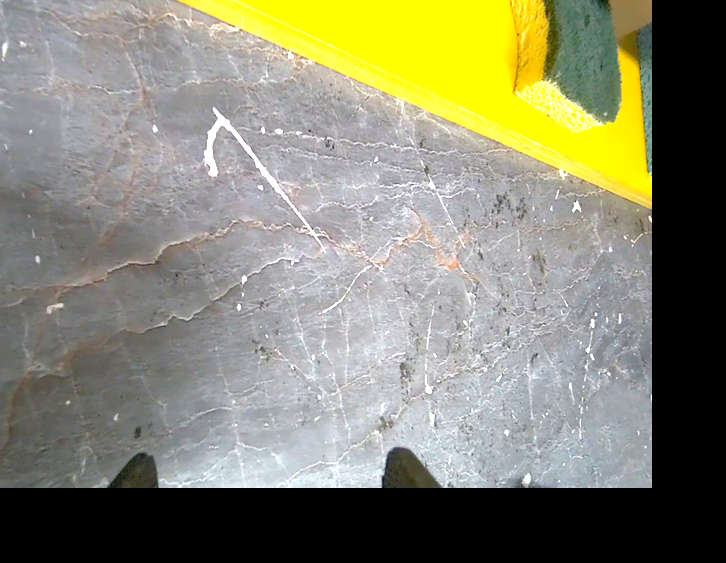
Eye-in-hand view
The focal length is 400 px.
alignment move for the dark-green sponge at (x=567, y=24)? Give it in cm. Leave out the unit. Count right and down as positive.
16.3, -9.5
